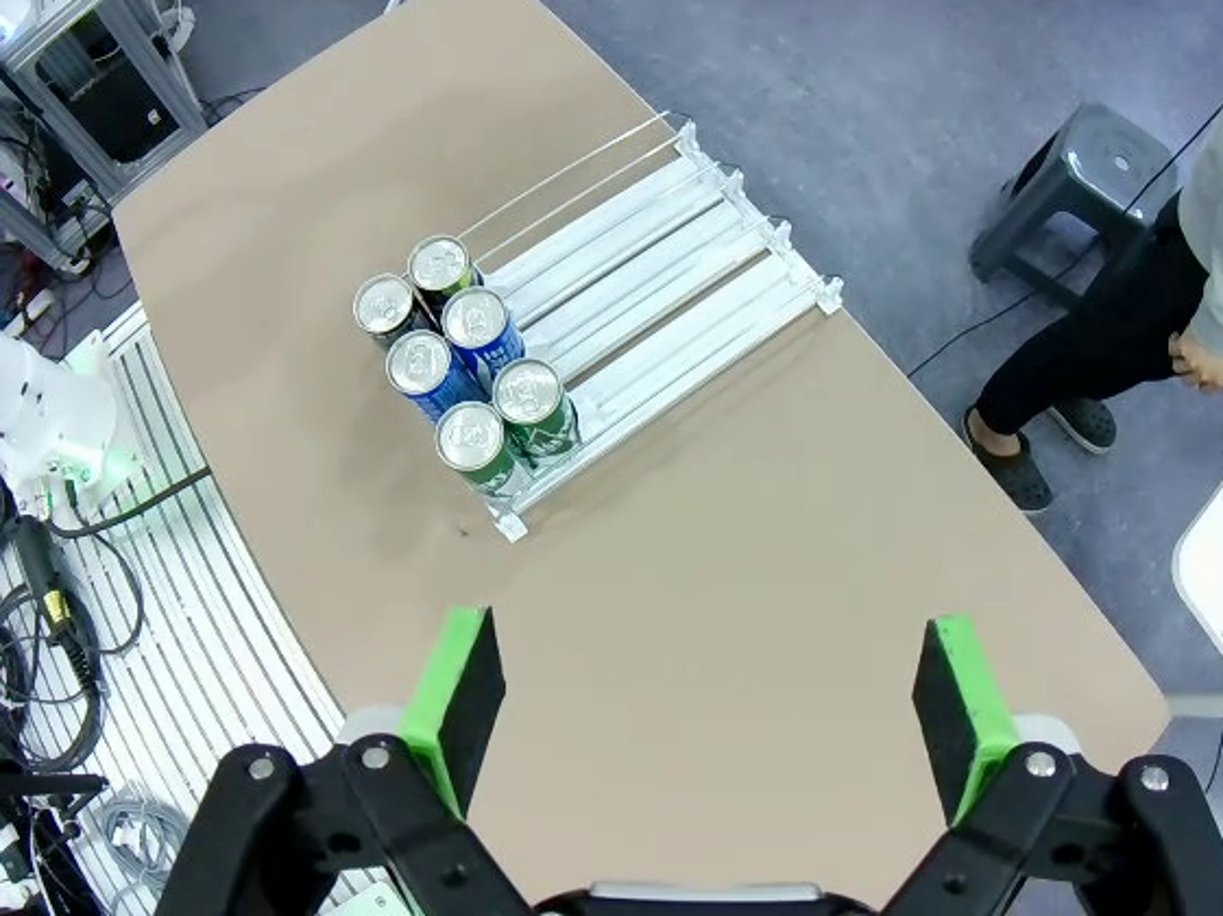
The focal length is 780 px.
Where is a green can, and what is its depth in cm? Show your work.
Position in the image: (535, 404)
Opposite edges: (508, 424), (565, 393)
Span in pixels = sqrt((565 - 508)^2 + (424 - 393)^2) = 65 px
Physical span: about 4.8 cm
Depth = focal length * physical span / span in pixels = 780 * 4.8 / 65 = 57.6 cm
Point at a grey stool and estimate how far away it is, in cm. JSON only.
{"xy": [1097, 162], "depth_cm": 138.1}
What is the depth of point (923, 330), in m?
1.71
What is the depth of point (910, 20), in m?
1.99
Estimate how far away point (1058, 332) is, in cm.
116.0
